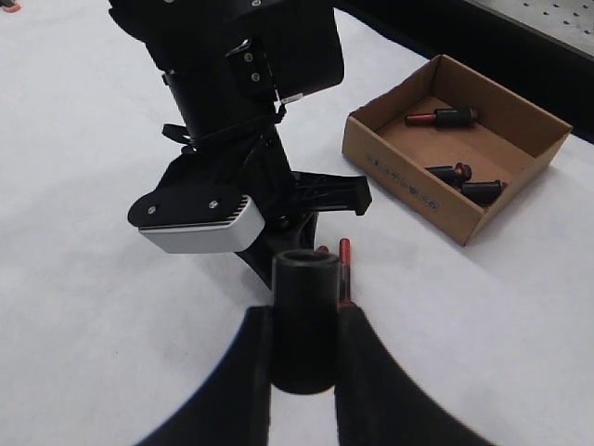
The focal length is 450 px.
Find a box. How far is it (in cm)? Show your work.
Pixel: (516, 138)
Edge pixels: (389, 91), (521, 189)
Span in the image = √((521 - 389)² + (189 - 91)²) = 164 px
Actual span ≈ 14.7 cm
Depth = focal length · actual span / span in the image = 450 · 14.7 / 164 = 40.3 cm
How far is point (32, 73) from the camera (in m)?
0.494
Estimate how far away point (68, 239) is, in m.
0.381
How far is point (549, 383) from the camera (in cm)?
32.5
